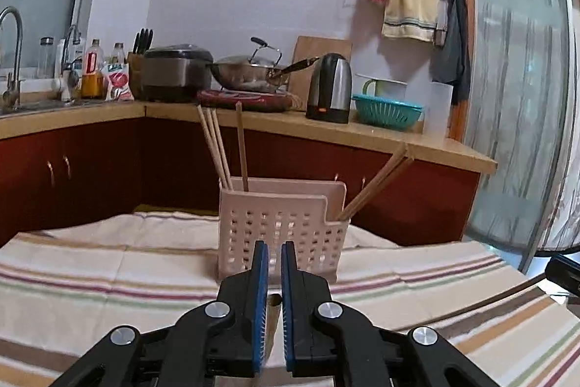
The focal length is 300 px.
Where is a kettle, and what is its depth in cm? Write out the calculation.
Location: (330, 84)
Edge pixels: (310, 84), (351, 89)
Apparent size = sqrt((351 - 310)^2 + (89 - 84)^2) = 41 px
Physical size: about 13.4 cm
Distance = focal length * physical size / apparent size = 300 * 13.4 / 41 = 98.0 cm
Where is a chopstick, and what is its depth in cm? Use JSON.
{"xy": [387, 172], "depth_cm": 36.6}
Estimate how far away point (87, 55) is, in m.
1.04
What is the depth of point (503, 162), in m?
1.29
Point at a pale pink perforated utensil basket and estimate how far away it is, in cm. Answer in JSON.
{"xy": [278, 210], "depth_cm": 37.8}
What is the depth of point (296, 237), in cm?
39.8
